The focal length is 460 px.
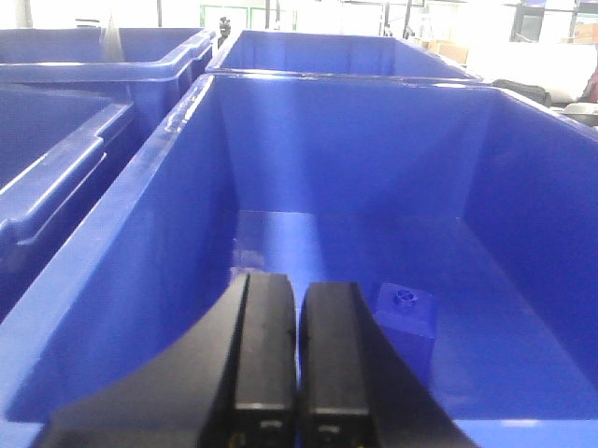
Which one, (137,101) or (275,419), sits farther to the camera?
(137,101)

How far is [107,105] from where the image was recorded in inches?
15.34

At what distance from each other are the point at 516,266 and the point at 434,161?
15.5 centimetres

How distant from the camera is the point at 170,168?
0.963ft

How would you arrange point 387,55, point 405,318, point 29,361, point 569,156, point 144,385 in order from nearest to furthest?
1. point 144,385
2. point 29,361
3. point 405,318
4. point 569,156
5. point 387,55

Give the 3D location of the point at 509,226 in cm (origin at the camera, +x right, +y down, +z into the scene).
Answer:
(22.7, 2.3, 47.1)

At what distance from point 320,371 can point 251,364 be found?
0.52 inches

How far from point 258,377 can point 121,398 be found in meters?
0.024

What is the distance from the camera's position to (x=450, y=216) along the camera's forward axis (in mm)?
572

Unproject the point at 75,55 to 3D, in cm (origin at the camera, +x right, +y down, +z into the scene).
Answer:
(-33.2, -23.4, 73.4)

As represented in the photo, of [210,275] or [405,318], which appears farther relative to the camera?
[210,275]

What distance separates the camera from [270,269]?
1.521 feet

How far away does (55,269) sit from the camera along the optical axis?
0.561 ft

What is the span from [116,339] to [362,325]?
142 millimetres

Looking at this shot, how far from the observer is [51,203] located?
0.782ft

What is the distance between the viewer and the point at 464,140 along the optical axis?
53.8 cm

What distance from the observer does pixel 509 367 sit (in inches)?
14.12

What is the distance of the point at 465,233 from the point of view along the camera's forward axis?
1.771ft

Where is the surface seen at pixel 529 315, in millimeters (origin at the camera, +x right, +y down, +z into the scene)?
(216, 99, 412)

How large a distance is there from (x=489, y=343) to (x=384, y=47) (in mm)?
670

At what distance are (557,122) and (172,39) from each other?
1.820 ft

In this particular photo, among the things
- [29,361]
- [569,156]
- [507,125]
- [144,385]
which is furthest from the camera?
[507,125]

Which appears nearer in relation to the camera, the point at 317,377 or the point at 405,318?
the point at 317,377
